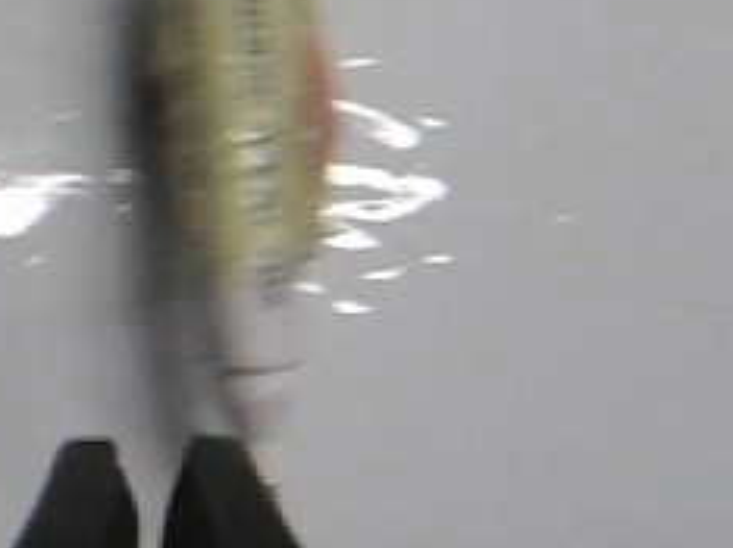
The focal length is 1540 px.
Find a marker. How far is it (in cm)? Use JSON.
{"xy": [236, 26], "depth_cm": 21.7}
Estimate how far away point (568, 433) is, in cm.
25.9
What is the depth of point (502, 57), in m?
0.252
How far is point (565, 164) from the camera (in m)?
0.256
